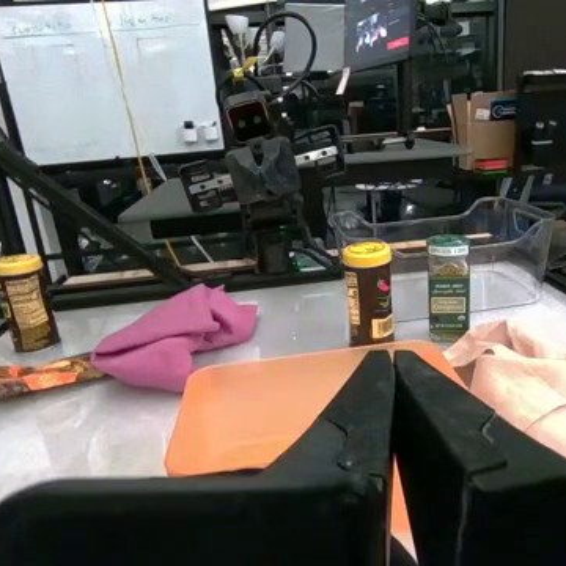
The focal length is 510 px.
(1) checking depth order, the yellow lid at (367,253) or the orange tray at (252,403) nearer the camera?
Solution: the orange tray
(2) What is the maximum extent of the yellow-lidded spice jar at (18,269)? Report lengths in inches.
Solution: 4.4 in
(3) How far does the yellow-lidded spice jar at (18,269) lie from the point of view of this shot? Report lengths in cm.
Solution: 56.8 cm
